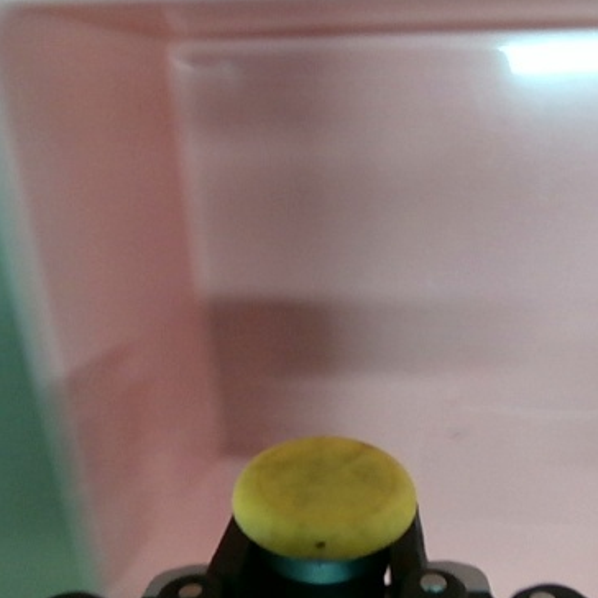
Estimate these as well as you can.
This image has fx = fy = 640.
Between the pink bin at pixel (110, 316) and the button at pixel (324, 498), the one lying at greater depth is the pink bin.
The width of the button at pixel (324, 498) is 1.6 inches.
